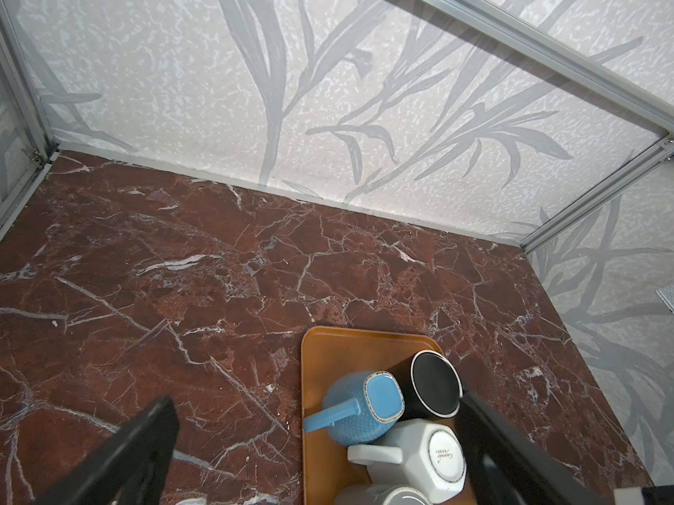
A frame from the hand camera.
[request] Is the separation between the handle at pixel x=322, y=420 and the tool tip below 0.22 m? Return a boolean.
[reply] false
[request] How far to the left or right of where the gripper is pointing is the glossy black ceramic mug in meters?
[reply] 0.15 m to the right
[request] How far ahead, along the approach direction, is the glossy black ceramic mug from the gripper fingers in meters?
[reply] 0.21 m
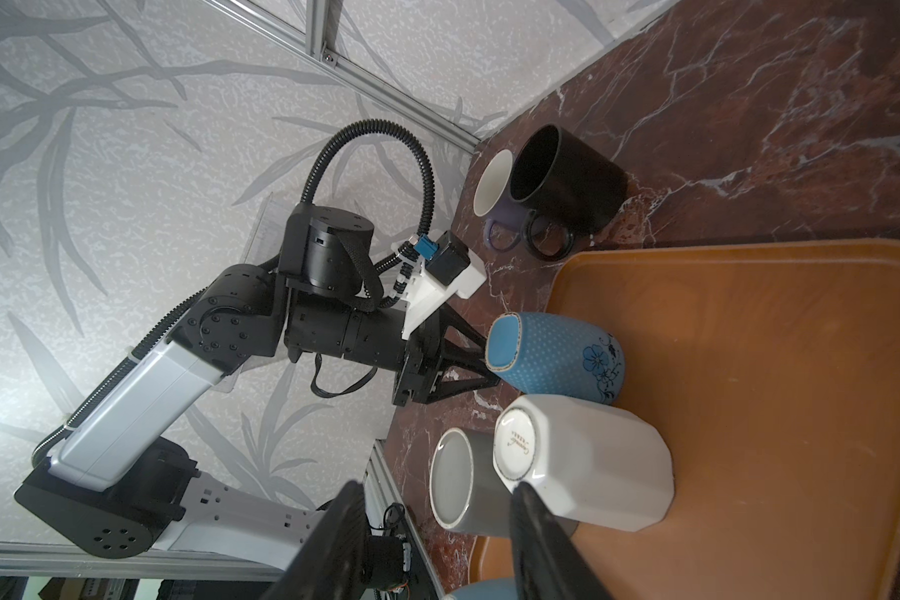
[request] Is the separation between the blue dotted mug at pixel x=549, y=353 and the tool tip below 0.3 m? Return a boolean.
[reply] true
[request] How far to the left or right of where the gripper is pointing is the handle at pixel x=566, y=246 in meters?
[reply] 0.16 m to the right
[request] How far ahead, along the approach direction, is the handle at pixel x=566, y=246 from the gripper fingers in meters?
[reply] 0.32 m
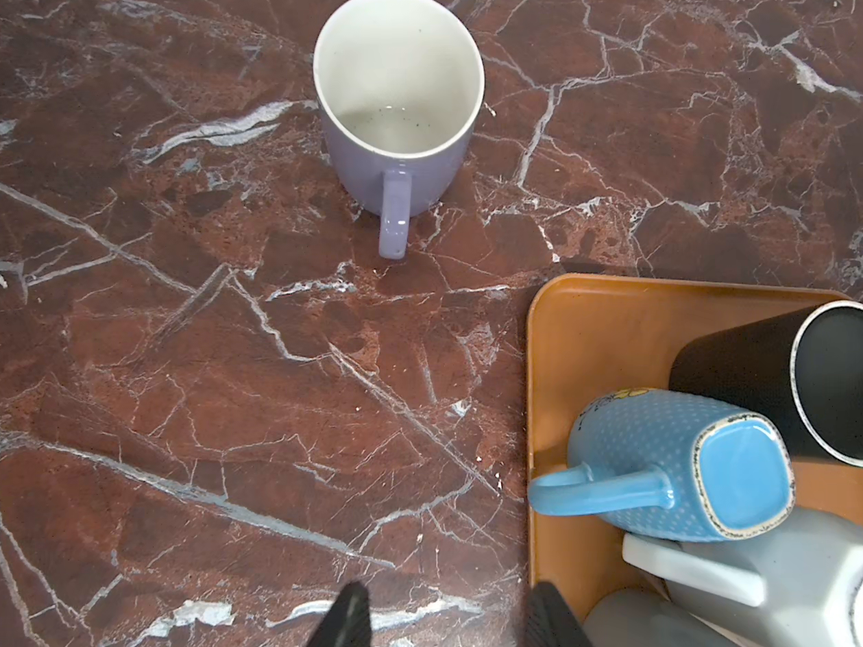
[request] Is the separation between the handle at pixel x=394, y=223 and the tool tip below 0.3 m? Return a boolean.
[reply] true
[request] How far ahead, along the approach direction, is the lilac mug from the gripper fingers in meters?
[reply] 0.26 m
